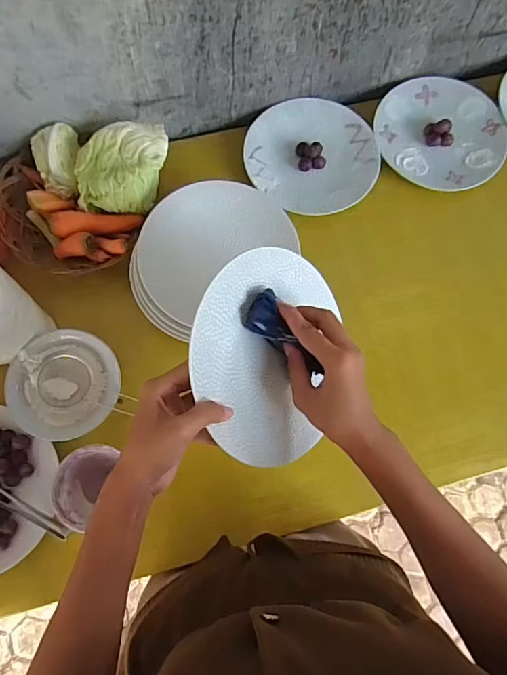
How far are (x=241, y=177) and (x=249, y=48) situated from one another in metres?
0.170

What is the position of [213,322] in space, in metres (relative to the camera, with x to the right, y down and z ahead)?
(-0.035, -0.012, 0.389)

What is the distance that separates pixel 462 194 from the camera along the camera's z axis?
70.8cm

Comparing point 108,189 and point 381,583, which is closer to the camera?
point 381,583

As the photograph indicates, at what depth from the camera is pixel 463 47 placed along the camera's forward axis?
2.465ft

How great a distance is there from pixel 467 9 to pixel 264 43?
0.305 metres

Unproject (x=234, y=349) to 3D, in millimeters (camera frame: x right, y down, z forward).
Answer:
(-18, 12, 412)

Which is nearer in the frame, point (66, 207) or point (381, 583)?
point (381, 583)

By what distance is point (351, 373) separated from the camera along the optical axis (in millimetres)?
389

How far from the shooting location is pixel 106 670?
32.1 cm

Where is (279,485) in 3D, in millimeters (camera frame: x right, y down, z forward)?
(33, 190, 576)

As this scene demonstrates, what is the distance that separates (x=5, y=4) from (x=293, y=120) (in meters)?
0.405

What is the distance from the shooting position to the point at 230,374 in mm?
407

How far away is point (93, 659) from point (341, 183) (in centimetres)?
64.7

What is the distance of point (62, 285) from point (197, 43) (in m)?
0.363

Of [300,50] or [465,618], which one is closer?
[465,618]

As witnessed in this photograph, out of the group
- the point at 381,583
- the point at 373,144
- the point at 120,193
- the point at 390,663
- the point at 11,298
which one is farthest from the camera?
the point at 373,144

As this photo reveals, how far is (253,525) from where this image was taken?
0.562 metres

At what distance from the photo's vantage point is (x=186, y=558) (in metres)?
0.555

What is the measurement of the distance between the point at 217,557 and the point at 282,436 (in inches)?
6.05

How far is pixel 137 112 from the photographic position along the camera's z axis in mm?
666

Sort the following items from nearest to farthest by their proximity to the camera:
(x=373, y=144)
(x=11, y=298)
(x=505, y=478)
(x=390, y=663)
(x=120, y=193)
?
(x=390, y=663), (x=11, y=298), (x=120, y=193), (x=373, y=144), (x=505, y=478)

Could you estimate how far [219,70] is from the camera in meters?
0.646
